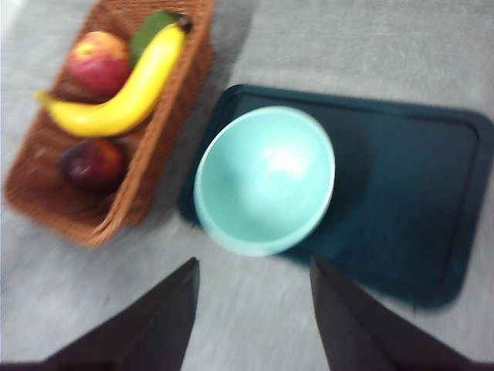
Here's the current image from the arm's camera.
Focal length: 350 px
Figure out whether the plum near (93, 165) lies left or right of the hand.
Answer:
left
How much space is there between your fingertips and the black tray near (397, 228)?
Answer:
about 19.8 cm
Is the banana located at the right of the gripper, in this picture?
Answer:
no
How far left/right must the TCP travel to sit in line with the teal bowl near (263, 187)?
Answer:
right: 1.0 cm
